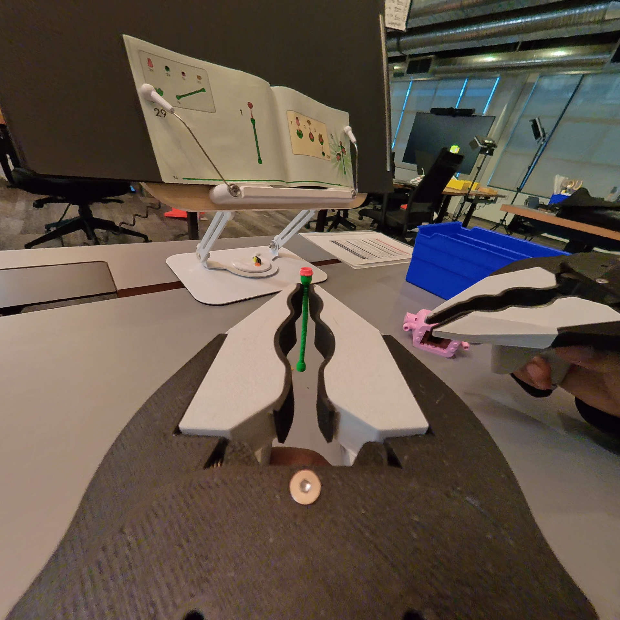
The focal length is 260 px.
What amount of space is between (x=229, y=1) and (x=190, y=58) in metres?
0.08

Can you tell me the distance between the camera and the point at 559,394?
0.960 feet

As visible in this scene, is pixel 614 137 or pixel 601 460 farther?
pixel 614 137

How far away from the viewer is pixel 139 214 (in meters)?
2.65

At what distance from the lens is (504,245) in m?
0.53

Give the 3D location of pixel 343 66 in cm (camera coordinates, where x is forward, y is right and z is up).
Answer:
(34.6, 4.4, 32.5)

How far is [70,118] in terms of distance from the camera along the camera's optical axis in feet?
0.58

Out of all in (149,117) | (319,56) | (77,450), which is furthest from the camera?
(319,56)

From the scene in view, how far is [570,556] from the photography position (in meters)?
0.16

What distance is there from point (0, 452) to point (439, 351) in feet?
1.25

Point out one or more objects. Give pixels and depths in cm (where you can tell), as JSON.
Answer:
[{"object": "thin green stem", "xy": [304, 322]}, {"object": "blue bin", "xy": [470, 258], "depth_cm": 40.6}, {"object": "white stand", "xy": [234, 282], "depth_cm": 38.1}, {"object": "open instruction booklet", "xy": [241, 127], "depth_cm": 25.7}, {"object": "pink block", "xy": [432, 338]}]

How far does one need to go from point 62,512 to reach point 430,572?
19.3 cm

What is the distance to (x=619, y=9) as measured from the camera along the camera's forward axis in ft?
10.02

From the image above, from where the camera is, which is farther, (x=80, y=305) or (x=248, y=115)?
(x=80, y=305)

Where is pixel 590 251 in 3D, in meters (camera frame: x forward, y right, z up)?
(1.291, 1.390, 0.292)

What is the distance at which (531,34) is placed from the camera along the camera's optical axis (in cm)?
379.0

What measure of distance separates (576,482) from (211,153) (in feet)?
1.36

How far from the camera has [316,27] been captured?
0.31 meters
